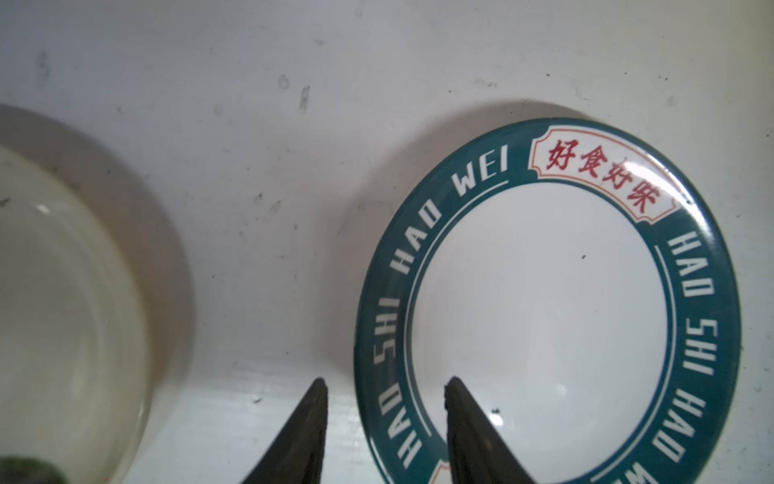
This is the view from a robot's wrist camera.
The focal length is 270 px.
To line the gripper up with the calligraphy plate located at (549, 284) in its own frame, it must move 0.3 inches up.
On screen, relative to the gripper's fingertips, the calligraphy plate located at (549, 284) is higher.
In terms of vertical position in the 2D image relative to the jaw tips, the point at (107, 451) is further down.
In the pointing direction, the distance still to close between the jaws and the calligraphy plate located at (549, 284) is 1.8 inches.
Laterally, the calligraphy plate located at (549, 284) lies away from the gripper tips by 3.2 inches right.
